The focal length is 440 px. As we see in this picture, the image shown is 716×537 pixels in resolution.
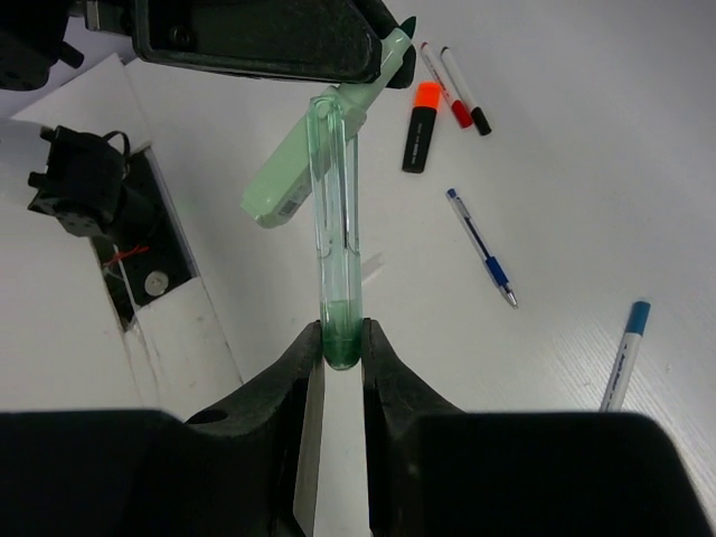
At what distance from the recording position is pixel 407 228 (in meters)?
0.46

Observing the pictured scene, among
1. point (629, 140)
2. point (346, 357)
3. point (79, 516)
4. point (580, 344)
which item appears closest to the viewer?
point (79, 516)

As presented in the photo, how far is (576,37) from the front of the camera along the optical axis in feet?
1.56

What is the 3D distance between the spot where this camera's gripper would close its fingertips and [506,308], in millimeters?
300

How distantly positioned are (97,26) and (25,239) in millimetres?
559

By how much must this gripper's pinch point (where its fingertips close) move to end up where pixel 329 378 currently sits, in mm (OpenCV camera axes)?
(-25, 85, 282)

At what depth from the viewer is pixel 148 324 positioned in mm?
494

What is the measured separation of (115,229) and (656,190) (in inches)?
21.45

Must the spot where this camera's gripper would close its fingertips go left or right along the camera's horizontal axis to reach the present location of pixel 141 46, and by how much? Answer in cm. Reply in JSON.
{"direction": "left", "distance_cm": 7.1}

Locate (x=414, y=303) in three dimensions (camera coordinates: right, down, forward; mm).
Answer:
(53, 31, 434)

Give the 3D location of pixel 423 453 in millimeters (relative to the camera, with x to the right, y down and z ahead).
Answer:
(5, 13, 32)

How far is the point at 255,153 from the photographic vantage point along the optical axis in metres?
0.53

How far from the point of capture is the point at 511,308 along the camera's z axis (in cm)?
41.2

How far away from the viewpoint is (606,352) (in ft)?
1.26

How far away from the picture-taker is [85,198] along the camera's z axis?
404mm

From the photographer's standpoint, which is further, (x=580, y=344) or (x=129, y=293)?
(x=129, y=293)

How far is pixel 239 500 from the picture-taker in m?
0.05

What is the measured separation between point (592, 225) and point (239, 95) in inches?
17.24

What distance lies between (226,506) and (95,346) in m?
0.54

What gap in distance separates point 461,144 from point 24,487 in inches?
19.00

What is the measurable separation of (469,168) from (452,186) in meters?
0.03

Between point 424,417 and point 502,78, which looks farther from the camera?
point 502,78

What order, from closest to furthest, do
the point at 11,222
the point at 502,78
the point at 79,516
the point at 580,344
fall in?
the point at 79,516, the point at 580,344, the point at 502,78, the point at 11,222

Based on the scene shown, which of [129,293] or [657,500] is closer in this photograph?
[657,500]

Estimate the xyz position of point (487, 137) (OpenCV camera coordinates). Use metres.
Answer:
(0.134, -0.142, 0.466)

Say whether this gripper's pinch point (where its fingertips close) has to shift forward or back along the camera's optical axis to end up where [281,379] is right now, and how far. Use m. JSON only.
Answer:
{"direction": "back", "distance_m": 0.057}

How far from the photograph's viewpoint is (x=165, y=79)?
1.963 feet
